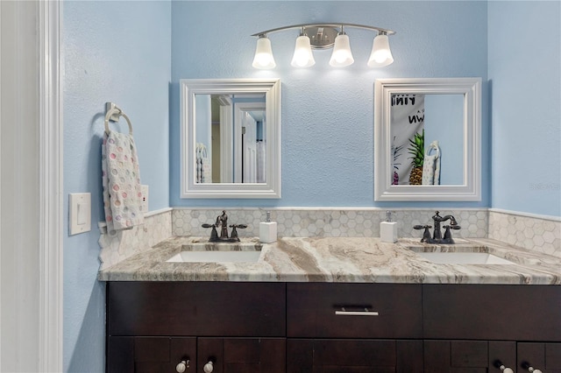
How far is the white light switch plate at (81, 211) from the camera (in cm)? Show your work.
Opposite edges: (80, 192), (80, 234)
Actual span ~ 12.7 cm
Apparent span = 234 - 192 = 42 px
Focal length ~ 290 px
Depth = focal length * actual span / apparent span = 290 * 12.7 / 42 = 87.7 cm
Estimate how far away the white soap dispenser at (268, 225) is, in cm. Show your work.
Opposite edges: (268, 210), (268, 243)
Actual span ~ 16.5 cm
Apparent span = 243 - 210 = 33 px
Depth = focal length * actual span / apparent span = 290 * 16.5 / 33 = 145.0 cm
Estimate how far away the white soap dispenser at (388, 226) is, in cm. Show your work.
Opposite edges: (389, 210), (389, 242)
Actual span ~ 16.4 cm
Apparent span = 242 - 210 = 32 px
Depth = focal length * actual span / apparent span = 290 * 16.4 / 32 = 148.6 cm
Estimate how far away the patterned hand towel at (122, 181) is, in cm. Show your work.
Opposite edges: (117, 131), (124, 230)
Actual span ~ 33.6 cm
Apparent span = sqrt((124 - 117)**2 + (230 - 131)**2) = 99 px
Depth = focal length * actual span / apparent span = 290 * 33.6 / 99 = 98.4 cm
